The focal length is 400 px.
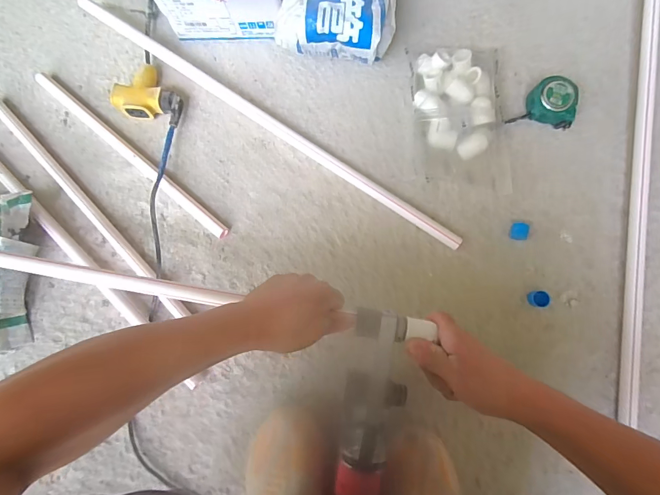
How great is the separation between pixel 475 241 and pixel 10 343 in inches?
28.74

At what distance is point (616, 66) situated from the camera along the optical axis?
615 mm

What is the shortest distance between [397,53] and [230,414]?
626 mm

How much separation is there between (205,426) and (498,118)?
0.630 meters

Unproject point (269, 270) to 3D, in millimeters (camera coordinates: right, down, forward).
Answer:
(-95, 36, 615)

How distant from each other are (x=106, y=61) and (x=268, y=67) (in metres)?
0.298

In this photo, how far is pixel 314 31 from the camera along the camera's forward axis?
54.4 cm

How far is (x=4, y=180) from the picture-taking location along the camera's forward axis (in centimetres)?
64.6

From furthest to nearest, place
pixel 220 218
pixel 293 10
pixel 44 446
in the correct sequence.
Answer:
pixel 220 218 → pixel 293 10 → pixel 44 446

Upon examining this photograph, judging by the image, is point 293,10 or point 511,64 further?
point 511,64

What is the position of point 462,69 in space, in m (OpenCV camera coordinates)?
(0.200, -0.272, 0.614)

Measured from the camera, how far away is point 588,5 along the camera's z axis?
65.1cm

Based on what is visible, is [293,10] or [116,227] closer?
[293,10]

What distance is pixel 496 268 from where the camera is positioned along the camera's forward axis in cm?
59.2

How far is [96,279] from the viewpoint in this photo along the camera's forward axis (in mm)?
507

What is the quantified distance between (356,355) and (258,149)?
1.185 feet

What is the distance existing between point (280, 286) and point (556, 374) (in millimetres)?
406

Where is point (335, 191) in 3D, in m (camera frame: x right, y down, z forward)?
(0.008, -0.089, 0.627)

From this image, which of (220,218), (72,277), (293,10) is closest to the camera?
(72,277)

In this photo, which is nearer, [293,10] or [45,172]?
[293,10]

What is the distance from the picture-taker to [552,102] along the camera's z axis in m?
0.582

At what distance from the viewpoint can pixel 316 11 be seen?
538 millimetres

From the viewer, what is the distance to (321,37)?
1.802 ft
